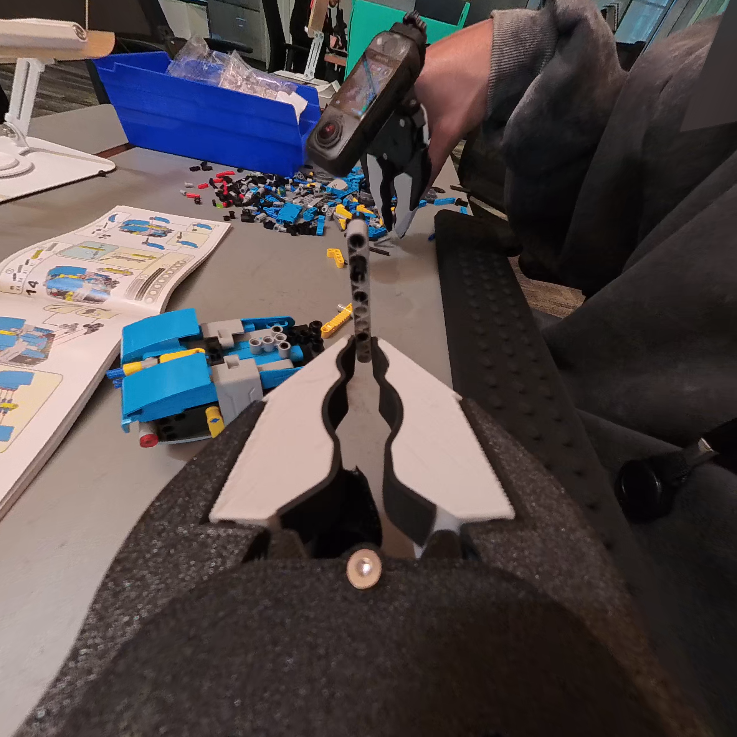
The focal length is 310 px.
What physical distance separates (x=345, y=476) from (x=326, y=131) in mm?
272

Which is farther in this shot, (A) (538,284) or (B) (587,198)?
(A) (538,284)

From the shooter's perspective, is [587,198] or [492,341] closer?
[492,341]

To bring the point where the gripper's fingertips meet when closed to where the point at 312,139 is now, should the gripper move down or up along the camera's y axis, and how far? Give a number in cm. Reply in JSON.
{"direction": "up", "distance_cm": 17.9}

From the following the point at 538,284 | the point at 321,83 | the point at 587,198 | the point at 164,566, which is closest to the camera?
the point at 164,566

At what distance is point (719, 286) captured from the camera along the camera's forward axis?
6.85 inches

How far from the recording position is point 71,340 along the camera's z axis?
209 millimetres

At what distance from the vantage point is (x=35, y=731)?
0.129ft

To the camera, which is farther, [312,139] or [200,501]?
[312,139]

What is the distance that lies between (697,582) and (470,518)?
18.1cm

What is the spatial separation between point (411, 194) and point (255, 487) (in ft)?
1.161

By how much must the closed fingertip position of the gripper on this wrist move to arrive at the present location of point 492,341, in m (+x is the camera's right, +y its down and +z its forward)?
(0.115, -0.011, 0.136)

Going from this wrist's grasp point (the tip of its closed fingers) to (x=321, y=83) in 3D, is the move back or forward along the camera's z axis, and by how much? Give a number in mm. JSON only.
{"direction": "forward", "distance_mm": 1203}

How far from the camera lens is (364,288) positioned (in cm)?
11.7

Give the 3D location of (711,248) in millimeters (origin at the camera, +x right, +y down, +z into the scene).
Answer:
(201, -71, 182)

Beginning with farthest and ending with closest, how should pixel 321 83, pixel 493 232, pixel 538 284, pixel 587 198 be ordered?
1. pixel 538 284
2. pixel 321 83
3. pixel 493 232
4. pixel 587 198

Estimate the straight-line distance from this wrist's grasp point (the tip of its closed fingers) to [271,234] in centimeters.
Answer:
30.9

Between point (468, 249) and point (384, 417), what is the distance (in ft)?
1.232

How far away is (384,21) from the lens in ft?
3.465

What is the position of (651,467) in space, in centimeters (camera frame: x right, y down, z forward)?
(16.6, 5.8, 18.1)

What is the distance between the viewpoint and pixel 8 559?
14.3 cm

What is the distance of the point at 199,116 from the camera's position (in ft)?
1.524

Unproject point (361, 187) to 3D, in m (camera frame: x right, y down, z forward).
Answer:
(-0.012, -0.302, 0.515)

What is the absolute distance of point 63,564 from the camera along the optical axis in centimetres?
14.5

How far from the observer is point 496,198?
0.912 m

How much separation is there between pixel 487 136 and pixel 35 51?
46.6cm

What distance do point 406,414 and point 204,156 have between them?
0.622 metres
